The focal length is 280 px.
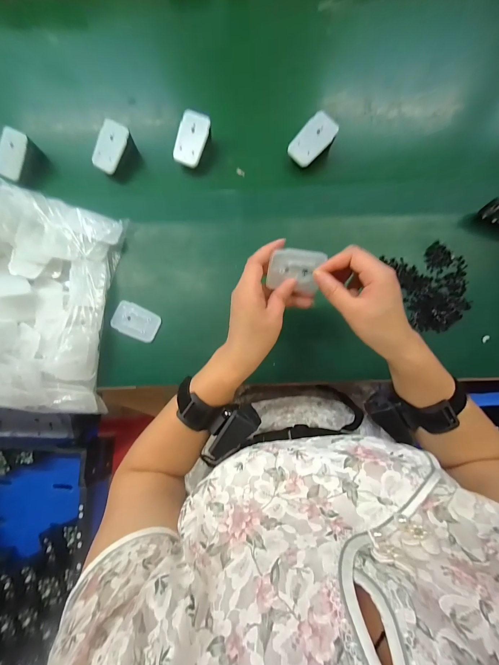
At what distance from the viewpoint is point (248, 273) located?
291 mm

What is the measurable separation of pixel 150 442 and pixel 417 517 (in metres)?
0.260

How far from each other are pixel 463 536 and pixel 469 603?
0.050 metres

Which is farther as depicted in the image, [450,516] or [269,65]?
[269,65]

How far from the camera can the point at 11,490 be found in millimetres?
544

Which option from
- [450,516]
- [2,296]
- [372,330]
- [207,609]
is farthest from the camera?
[2,296]

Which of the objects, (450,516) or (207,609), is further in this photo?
(450,516)

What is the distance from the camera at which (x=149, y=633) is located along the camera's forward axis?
0.518ft

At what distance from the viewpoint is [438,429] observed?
305mm

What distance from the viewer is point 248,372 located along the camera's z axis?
29.5 centimetres

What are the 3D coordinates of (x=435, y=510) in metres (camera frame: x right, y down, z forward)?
(0.137, 0.131, 0.206)

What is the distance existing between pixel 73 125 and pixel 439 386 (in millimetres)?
642

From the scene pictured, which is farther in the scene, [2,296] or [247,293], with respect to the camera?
[2,296]

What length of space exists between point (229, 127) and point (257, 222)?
16.89 inches

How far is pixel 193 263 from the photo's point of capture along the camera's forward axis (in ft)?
1.378

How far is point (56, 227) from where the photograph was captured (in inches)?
14.99

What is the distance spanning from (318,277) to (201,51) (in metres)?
0.628

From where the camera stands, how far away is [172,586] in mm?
172

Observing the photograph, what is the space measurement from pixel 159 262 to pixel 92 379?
19.0 centimetres

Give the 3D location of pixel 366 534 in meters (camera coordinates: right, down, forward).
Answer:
(0.078, 0.134, 0.186)

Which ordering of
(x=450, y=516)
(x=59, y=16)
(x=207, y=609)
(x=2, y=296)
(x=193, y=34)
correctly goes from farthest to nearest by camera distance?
1. (x=193, y=34)
2. (x=59, y=16)
3. (x=2, y=296)
4. (x=450, y=516)
5. (x=207, y=609)

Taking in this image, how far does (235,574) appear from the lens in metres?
0.177

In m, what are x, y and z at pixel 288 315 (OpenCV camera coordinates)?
(0.053, -0.023, 0.383)
